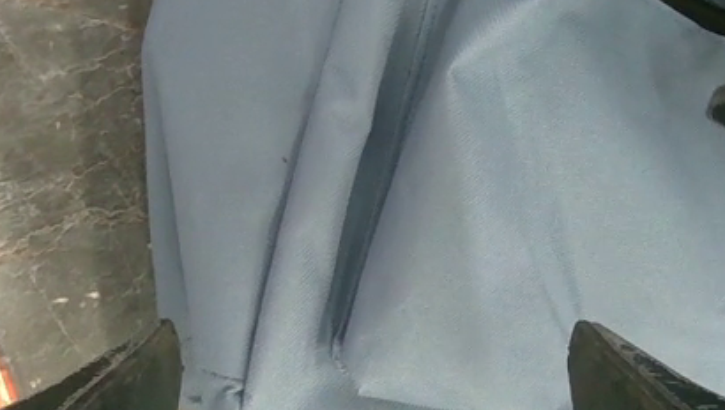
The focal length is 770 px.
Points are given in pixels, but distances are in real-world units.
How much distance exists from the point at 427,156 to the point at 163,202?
0.247ft

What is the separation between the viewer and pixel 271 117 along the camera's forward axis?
0.706 ft

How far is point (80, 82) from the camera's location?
0.261 metres

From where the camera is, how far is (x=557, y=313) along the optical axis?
0.776ft

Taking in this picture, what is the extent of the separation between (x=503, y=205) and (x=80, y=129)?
14.4cm

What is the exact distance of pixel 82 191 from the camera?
10.30 inches

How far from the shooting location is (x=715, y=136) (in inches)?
10.12

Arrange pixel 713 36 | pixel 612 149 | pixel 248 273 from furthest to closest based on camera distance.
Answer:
pixel 713 36
pixel 612 149
pixel 248 273

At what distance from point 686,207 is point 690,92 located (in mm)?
39

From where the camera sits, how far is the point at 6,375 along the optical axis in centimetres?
25.1

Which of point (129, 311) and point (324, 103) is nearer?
point (324, 103)

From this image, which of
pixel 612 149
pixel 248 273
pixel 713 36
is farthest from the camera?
pixel 713 36

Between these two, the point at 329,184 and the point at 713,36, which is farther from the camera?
the point at 713,36

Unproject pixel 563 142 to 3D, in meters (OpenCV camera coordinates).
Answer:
(0.060, -0.019, 0.229)

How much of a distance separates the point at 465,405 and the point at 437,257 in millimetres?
48

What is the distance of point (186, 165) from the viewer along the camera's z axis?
21.1 centimetres

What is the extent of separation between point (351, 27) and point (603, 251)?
105 millimetres

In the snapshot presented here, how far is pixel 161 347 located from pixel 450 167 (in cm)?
10.0

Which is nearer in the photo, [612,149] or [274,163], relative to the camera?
[274,163]

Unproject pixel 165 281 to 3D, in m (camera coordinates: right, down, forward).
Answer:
(-0.055, 0.022, 0.215)

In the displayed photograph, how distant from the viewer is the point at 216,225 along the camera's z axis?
20.9cm

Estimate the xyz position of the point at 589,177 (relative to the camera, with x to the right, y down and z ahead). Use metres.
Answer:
(0.070, -0.008, 0.234)

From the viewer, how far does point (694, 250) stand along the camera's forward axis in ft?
0.829
